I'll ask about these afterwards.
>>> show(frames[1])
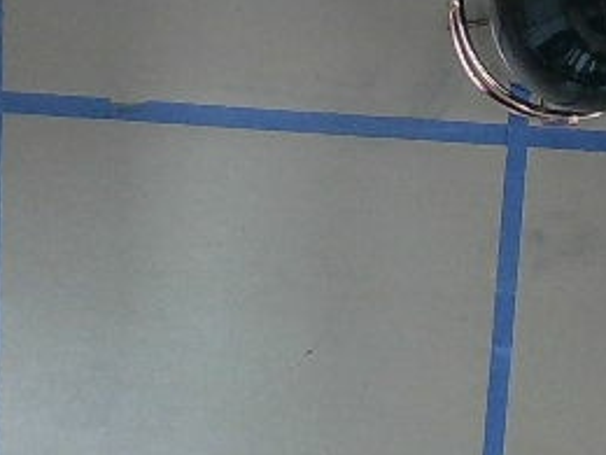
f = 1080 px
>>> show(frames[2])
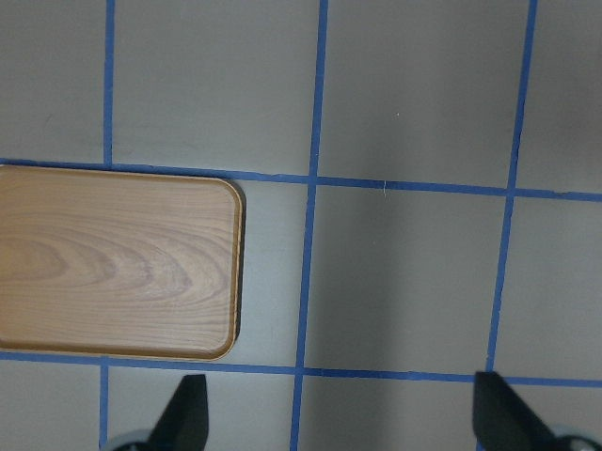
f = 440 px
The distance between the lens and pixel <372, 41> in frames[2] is 0.505 m.
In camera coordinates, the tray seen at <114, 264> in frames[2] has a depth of 0.523 m.
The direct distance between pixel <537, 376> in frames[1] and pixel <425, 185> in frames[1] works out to 0.107 m.
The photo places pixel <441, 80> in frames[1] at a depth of 0.501 m.
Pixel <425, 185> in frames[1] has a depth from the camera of 0.506 m.
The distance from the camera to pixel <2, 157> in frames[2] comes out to 0.507 m.
